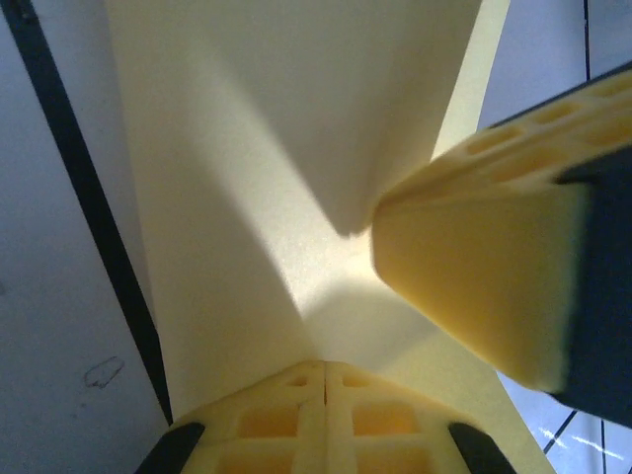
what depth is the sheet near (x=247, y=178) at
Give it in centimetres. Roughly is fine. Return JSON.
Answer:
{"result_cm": 8}
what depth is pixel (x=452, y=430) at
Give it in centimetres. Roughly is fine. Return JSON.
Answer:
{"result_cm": 6}
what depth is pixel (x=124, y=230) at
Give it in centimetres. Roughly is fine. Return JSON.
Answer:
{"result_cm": 7}
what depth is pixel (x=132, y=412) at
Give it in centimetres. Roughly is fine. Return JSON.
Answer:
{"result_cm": 7}
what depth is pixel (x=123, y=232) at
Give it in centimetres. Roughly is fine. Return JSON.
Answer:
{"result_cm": 7}
